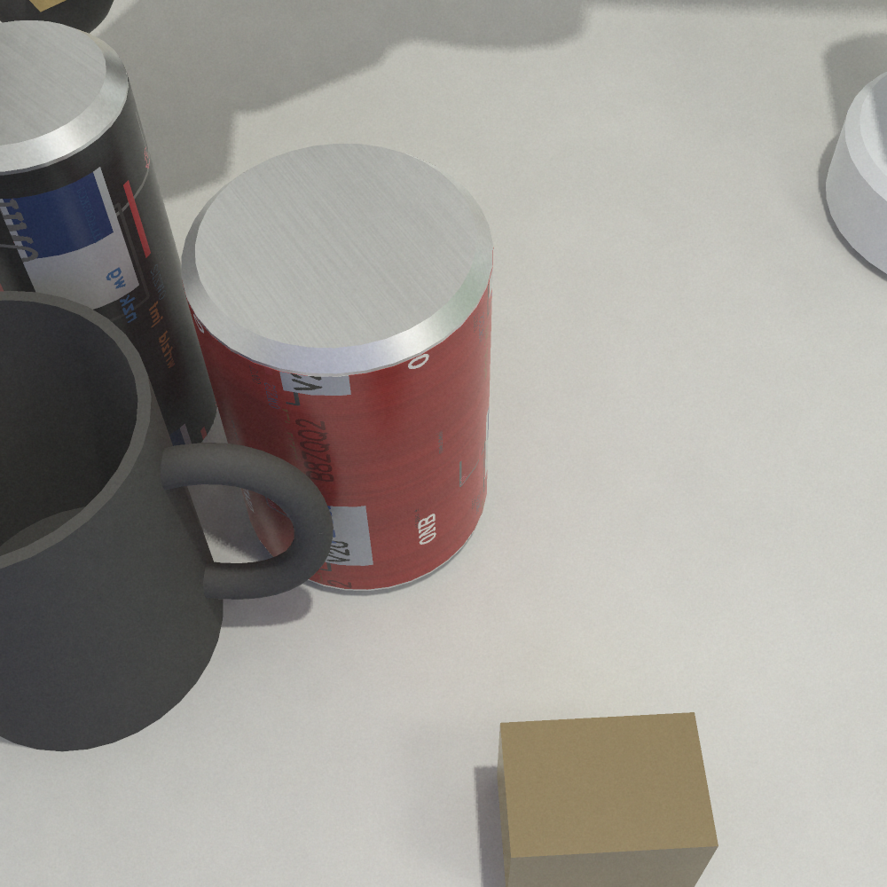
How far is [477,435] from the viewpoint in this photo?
31.9cm

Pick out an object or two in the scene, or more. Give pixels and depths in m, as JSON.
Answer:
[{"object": "can", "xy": [352, 349], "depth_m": 0.263}]

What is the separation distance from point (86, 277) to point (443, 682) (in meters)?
0.14

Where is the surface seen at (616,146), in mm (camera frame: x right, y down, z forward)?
(66, -114, 459)

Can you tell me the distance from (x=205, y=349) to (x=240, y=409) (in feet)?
0.06

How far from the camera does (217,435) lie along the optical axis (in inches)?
15.13

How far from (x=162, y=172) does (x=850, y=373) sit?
0.26 m

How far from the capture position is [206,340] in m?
0.28

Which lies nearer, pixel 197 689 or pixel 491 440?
pixel 197 689

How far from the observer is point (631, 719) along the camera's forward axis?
0.29 meters

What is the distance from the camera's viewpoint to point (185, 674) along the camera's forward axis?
1.075 ft

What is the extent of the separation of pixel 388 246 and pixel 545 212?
0.563ft

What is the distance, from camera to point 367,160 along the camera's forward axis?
0.30 m

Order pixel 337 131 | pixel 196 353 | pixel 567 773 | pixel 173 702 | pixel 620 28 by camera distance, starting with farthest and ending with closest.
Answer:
pixel 620 28, pixel 337 131, pixel 196 353, pixel 173 702, pixel 567 773

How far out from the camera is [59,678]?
0.950ft

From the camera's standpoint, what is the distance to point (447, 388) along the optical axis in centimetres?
28.5

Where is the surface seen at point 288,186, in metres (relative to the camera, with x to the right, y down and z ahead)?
(-0.038, -0.062, 0.291)

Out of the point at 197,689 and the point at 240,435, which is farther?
the point at 197,689
